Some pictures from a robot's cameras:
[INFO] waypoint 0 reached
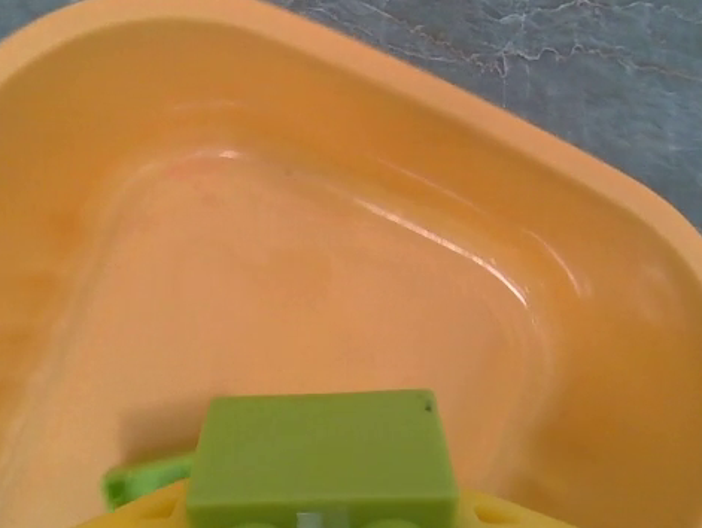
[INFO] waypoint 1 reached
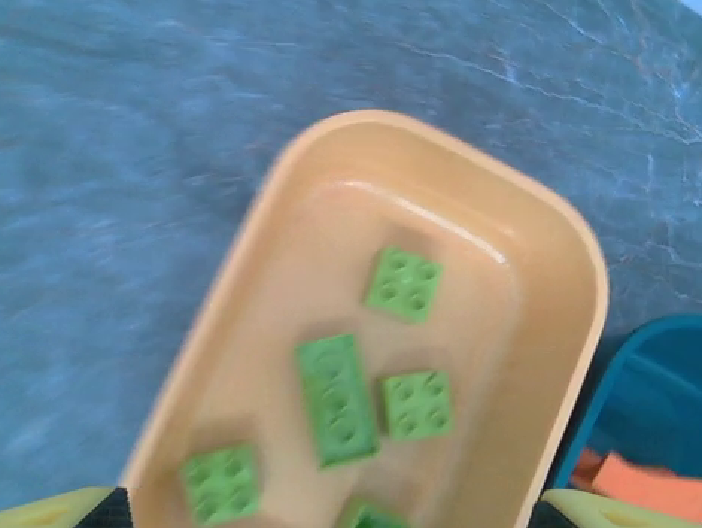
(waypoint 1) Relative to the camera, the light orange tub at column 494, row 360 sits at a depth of 12.5 inches.
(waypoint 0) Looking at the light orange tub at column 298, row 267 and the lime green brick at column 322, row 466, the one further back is the light orange tub.
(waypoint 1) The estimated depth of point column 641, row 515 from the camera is 3.1 inches.
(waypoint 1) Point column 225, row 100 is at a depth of 12.4 inches.
